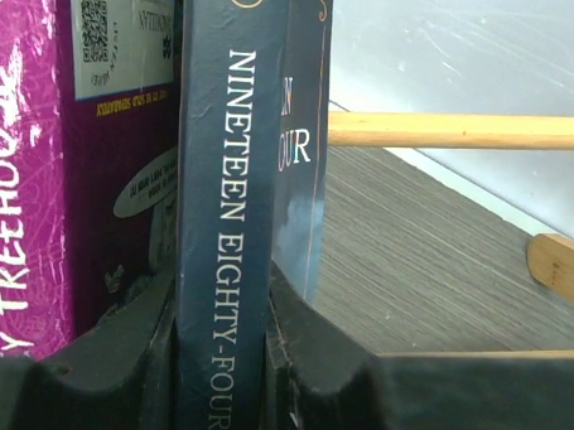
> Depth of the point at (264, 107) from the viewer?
0.084 m
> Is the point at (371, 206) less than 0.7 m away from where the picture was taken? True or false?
true
